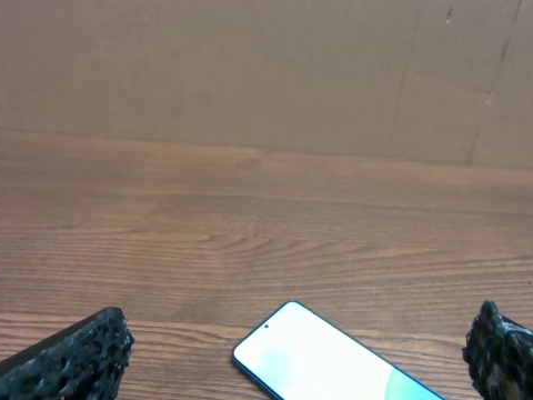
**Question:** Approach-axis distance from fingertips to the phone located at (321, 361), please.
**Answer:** 115 millimeters.

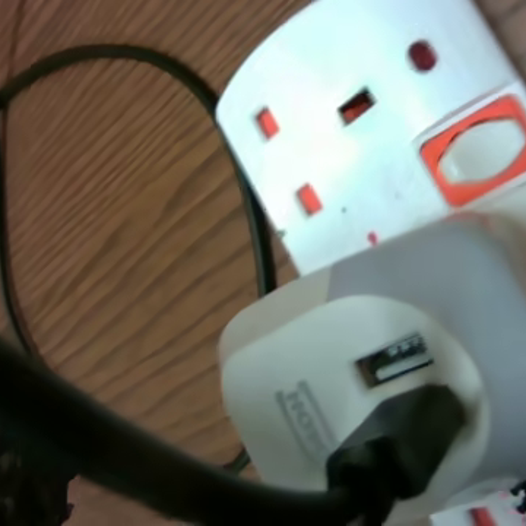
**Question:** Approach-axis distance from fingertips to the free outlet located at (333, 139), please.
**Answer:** 40 millimeters.

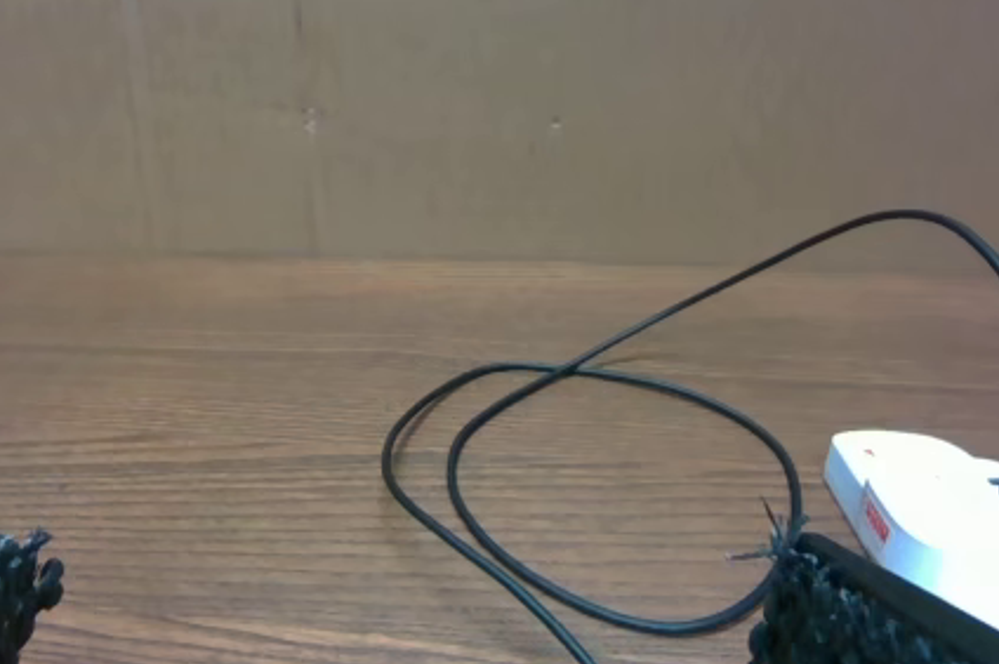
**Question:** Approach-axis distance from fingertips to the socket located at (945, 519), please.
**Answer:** 147 millimeters.

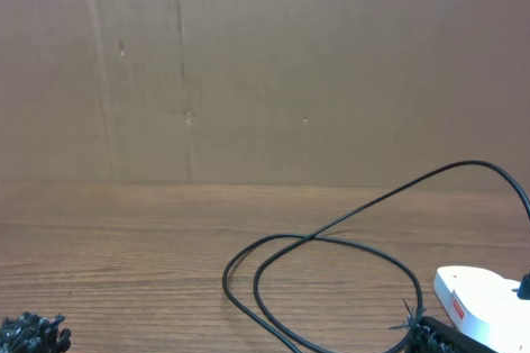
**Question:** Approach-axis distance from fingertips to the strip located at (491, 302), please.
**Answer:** 153 millimeters.

